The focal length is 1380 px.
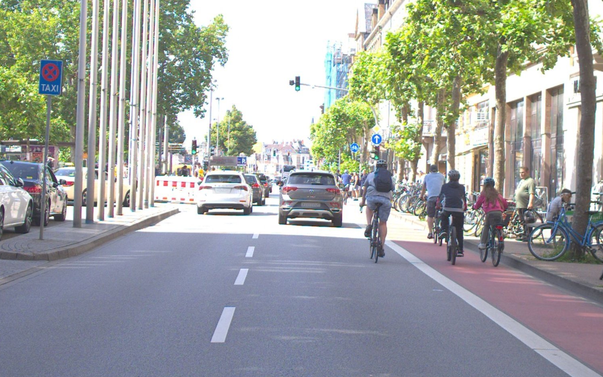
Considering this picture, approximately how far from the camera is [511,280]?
2149cm

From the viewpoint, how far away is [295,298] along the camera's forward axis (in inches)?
659

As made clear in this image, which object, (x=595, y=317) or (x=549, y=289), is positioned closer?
(x=595, y=317)

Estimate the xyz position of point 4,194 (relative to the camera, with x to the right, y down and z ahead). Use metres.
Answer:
(-5.39, 0.11, 24.92)

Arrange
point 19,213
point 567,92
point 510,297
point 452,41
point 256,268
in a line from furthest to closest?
point 567,92, point 452,41, point 19,213, point 256,268, point 510,297

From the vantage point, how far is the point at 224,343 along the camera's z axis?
12221mm

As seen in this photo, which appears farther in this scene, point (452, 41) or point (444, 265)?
point (452, 41)

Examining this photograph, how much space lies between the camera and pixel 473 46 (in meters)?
35.4

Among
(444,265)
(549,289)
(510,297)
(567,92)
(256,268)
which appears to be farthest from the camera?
(567,92)

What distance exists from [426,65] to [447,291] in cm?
2335

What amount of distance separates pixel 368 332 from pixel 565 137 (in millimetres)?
38084

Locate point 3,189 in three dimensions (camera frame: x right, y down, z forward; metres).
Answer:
(-5.41, 0.02, 25.02)

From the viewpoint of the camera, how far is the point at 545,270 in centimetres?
2238

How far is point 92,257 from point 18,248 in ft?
4.68

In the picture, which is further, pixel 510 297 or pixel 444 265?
pixel 444 265

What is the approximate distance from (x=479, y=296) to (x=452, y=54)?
59.7 ft

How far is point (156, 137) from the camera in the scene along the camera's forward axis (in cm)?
4398

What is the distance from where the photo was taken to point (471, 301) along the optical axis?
17.2m

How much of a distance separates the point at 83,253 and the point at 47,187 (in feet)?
23.1

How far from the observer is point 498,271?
923 inches

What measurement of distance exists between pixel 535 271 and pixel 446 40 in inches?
455

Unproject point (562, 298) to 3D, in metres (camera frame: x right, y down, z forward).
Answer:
(3.49, 1.45, 18.44)

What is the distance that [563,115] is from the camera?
50.2 meters
